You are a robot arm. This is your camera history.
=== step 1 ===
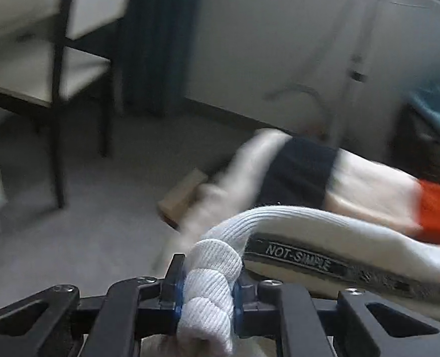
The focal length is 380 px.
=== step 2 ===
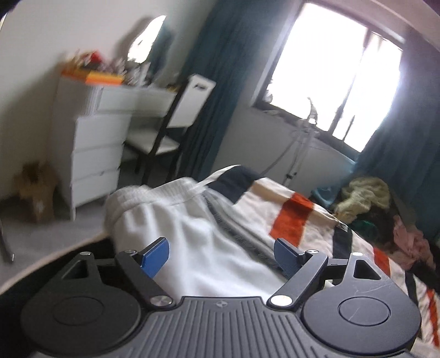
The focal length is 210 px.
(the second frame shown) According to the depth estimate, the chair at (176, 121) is 4.1 ft from the camera.
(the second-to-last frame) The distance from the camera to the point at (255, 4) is 4.6 ft.
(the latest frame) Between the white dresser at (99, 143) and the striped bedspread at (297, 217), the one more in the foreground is the striped bedspread.
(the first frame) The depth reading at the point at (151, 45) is 5.0 ft.
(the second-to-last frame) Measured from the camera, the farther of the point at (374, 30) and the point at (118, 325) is the point at (374, 30).
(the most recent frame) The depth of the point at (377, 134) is 4.2 ft.
